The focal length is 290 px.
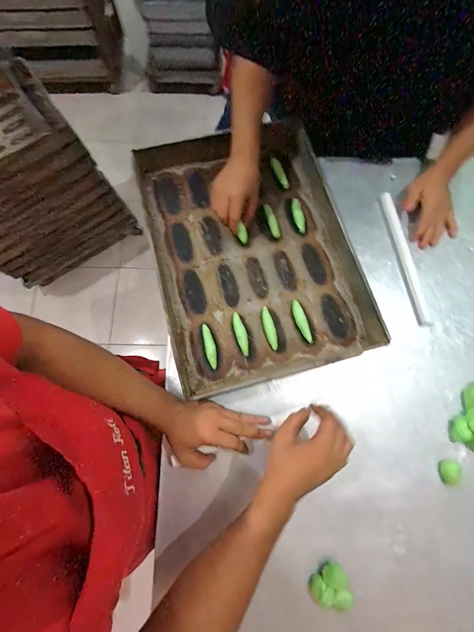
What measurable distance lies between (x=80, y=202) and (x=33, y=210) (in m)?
0.155

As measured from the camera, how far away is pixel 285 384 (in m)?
0.529

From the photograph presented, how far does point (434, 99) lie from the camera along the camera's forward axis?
0.537 meters

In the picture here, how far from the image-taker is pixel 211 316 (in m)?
0.555

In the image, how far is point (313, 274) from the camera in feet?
1.913

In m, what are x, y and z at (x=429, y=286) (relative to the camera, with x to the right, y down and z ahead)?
(0.379, -0.059, 0.570)

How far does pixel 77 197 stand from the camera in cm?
105.3

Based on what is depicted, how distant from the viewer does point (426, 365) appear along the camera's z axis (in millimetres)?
534

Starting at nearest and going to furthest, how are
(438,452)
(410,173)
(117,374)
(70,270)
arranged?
(117,374) < (438,452) < (410,173) < (70,270)

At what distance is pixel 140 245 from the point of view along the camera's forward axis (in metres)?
1.421

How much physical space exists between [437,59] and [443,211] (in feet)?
0.825

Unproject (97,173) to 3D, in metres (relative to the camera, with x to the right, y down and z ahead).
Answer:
(-0.494, -0.507, 1.030)

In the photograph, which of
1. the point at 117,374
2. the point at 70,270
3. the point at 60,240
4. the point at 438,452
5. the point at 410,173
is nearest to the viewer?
the point at 117,374

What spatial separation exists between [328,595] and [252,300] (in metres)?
0.471

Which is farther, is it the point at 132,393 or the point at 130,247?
the point at 130,247

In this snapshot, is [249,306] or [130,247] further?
[130,247]

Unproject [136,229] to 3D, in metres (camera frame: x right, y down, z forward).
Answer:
(-0.484, -0.417, 1.398)

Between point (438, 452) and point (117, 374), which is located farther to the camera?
point (438, 452)

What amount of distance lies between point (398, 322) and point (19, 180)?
3.673 ft

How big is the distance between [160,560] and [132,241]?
1.263 m

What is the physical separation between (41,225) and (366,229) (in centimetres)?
108.1

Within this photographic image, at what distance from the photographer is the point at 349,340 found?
21.27 inches

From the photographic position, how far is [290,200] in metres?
0.602
